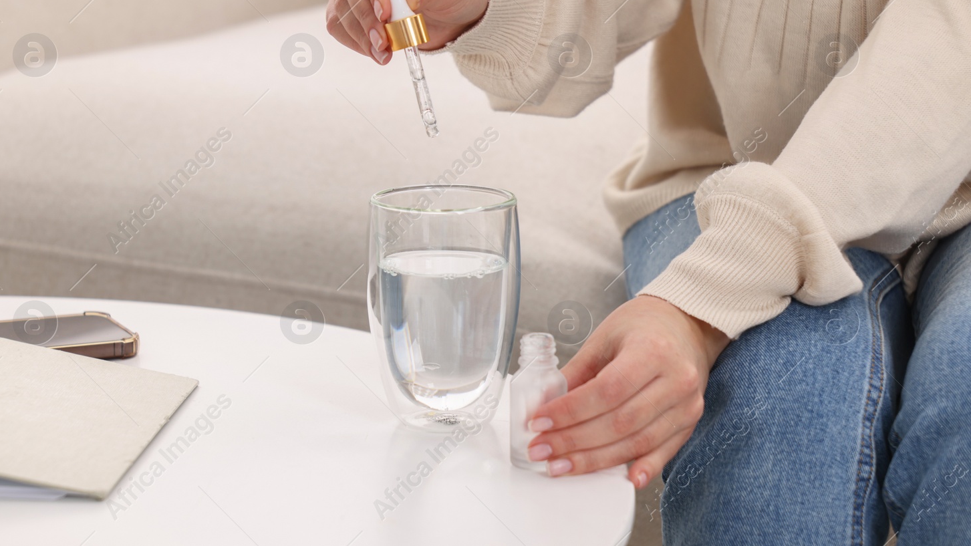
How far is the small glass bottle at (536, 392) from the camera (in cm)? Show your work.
Opposite edges: (551, 334), (519, 467)
True span ≈ 6.9 cm
Apparent span = √((551 − 519)² + (467 − 334)²) = 137 px
Focal length ≈ 3110 px
Distance from the camera = focal length × true span / apparent span = 3110 × 6.9 / 137 = 156.6 cm
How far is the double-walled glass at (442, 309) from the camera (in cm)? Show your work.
Opposite edges: (442, 185), (442, 430)
True span ≈ 12.4 cm
Apparent span = 430 − 185 = 245 px
Distance from the camera = focal length × true span / apparent span = 3110 × 12.4 / 245 = 157.4 cm
